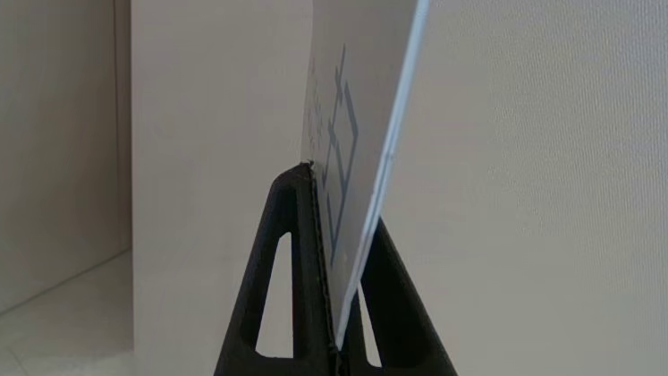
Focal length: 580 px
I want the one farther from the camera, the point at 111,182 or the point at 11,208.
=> the point at 111,182
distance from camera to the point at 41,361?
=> ~96.1 centimetres
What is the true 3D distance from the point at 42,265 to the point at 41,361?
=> ~19.0 centimetres
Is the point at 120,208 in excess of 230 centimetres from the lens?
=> no
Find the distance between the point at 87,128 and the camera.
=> ~97.5 centimetres
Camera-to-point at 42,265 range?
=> ~105.3 centimetres
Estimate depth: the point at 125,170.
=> ~108.2 centimetres
